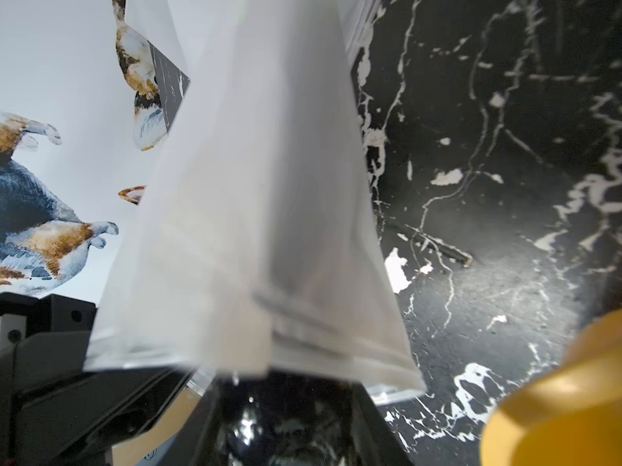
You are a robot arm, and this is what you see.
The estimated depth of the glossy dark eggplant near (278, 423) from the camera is 73 millimeters.
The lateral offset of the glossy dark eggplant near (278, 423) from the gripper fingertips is 3 millimeters to the left.
